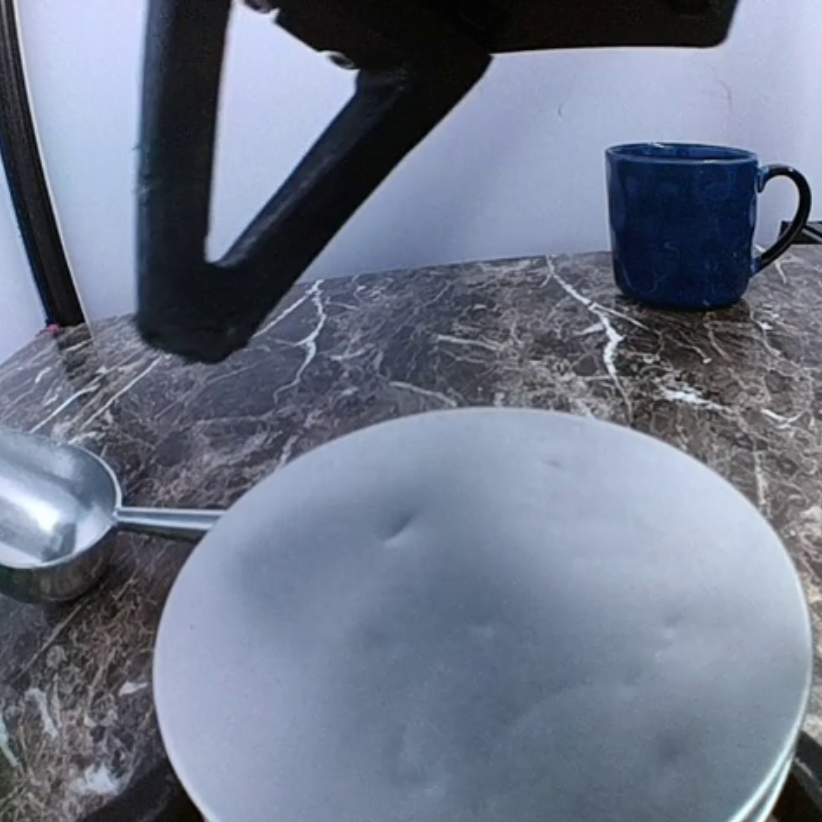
The silver metal scoop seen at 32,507 lies roughly 6.9 in from the fingertips.
The lid seen at 470,619 lies roughly 1.6 in from the fingertips.
